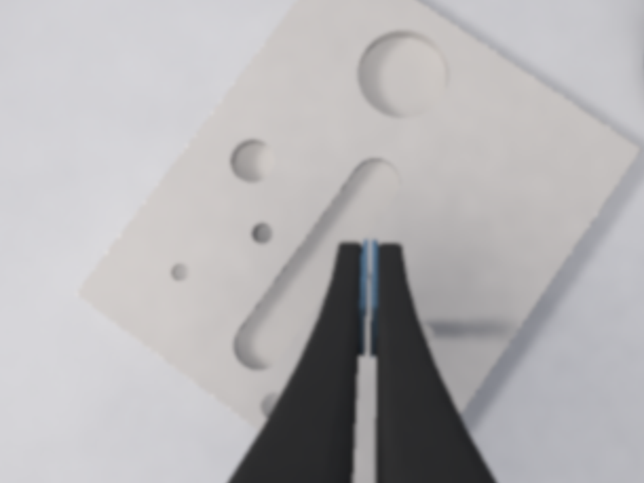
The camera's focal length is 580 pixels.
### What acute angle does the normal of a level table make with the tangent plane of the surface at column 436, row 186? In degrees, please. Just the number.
90

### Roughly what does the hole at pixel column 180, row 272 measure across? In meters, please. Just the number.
0.006

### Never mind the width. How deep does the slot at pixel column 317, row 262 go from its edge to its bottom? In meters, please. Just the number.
0.005

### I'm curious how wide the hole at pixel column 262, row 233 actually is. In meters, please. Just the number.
0.008

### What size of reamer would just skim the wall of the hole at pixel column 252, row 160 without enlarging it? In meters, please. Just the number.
0.016

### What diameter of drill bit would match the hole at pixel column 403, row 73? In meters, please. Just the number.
0.034

